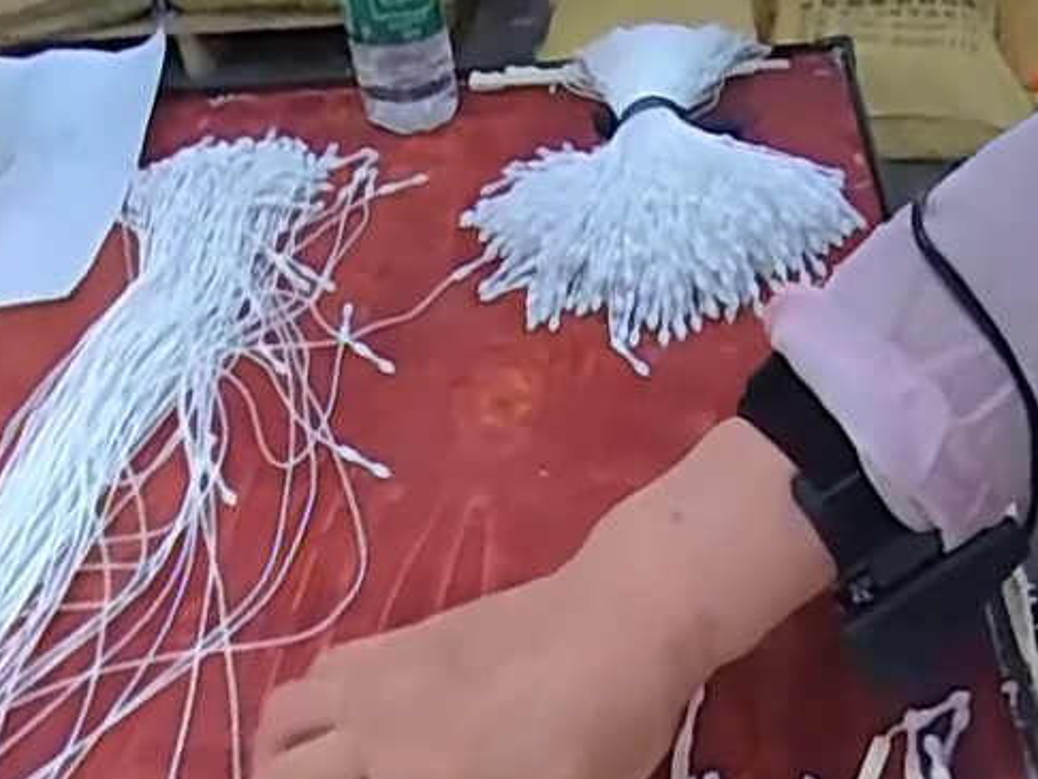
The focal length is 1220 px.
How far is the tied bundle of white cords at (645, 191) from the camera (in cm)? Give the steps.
Endpoints: (475, 229), (783, 61)
Real span ≈ 20.1 cm
Span in the image = √((783 - 475)² + (229 - 61)²) = 351 px
Depth = focal length · real span / span in the image = 1220 · 20.1 / 351 = 69.9 cm
